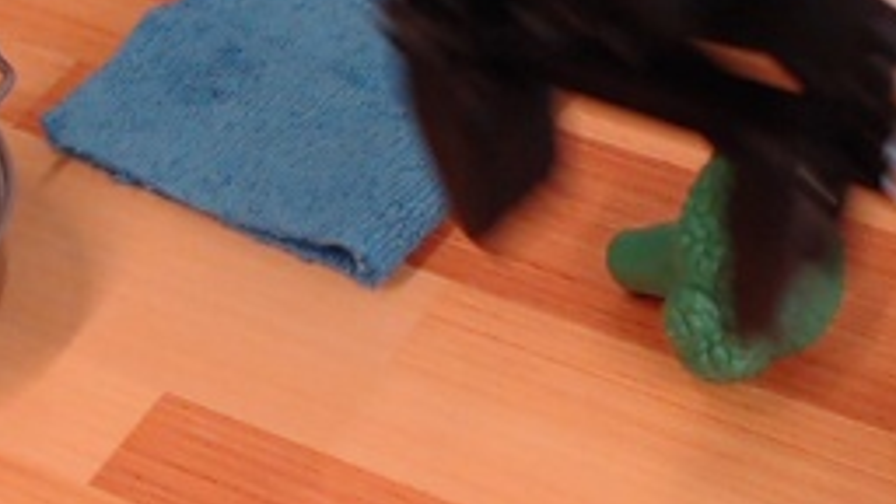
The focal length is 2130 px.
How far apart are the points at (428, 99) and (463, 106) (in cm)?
0.7
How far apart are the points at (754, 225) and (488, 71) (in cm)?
5.8
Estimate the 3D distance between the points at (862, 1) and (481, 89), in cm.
7.3
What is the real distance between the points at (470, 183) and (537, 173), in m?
0.023
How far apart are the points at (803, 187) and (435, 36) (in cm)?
7.1
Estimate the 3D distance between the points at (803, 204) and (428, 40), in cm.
7.2
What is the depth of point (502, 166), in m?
0.393
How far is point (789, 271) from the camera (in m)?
0.354
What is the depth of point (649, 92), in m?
0.357
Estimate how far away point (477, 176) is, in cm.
38.6
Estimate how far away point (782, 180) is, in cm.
33.9
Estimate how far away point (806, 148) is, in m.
0.335
